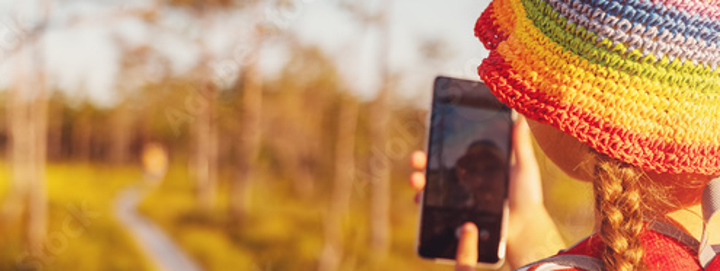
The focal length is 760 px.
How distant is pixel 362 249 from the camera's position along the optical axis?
16.5 metres

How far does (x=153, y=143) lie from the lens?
176 feet

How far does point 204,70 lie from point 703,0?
18.8 metres

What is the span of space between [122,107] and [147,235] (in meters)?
31.0

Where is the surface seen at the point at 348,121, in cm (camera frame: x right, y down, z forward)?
(-25, -28, 1559)

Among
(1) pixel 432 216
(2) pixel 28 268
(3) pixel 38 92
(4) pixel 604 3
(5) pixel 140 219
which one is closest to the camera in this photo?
(4) pixel 604 3

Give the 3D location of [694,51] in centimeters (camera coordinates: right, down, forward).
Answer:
(45, -11, 105)

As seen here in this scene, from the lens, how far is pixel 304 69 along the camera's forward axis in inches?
1132

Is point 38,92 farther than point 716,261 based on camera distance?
Yes

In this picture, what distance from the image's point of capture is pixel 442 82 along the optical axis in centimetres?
163

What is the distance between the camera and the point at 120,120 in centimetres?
5057

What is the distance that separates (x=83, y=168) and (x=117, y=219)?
24734 millimetres

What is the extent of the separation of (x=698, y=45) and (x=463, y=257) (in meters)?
0.62

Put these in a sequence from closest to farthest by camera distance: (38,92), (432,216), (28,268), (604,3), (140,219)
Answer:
1. (604,3)
2. (432,216)
3. (28,268)
4. (38,92)
5. (140,219)

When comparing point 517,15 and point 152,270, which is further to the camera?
point 152,270

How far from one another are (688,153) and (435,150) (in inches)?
25.4

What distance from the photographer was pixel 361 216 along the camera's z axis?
21.8 meters

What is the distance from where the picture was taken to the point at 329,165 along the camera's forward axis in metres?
24.7

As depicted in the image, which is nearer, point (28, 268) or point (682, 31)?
point (682, 31)

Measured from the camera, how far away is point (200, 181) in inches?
1038

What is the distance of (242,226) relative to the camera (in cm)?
1995

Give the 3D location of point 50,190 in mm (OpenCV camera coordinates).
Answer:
(-12988, 2281, 31568)

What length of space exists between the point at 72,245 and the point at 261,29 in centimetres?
586
